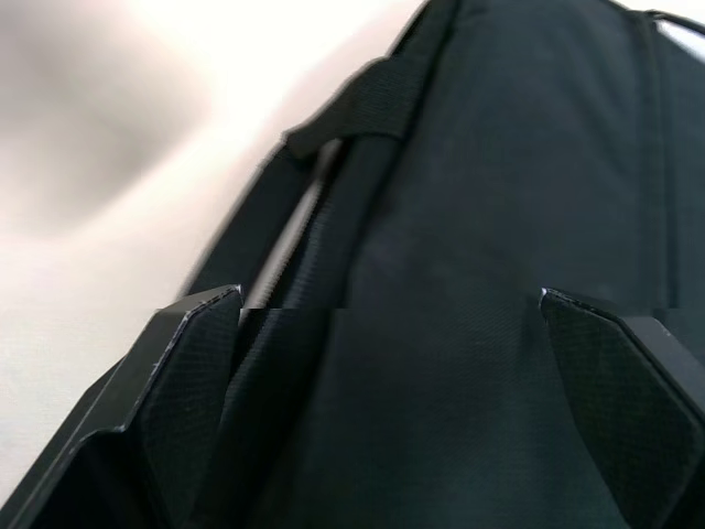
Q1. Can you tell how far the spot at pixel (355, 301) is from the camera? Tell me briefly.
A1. The depth of the spot at pixel (355, 301) is 11.1 cm.

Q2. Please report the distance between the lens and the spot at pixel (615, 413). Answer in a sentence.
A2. From the viewpoint of this photo, the spot at pixel (615, 413) is 7.5 cm away.

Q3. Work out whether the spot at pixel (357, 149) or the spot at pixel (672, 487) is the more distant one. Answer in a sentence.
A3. As for the spot at pixel (357, 149) and the spot at pixel (672, 487), the farther away is the spot at pixel (357, 149).

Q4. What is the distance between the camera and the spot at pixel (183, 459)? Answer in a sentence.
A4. The z-distance from the camera to the spot at pixel (183, 459) is 6.8 cm.

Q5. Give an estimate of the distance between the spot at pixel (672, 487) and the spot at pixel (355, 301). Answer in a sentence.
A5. The distance separating the spot at pixel (672, 487) and the spot at pixel (355, 301) is roughly 7.1 cm.

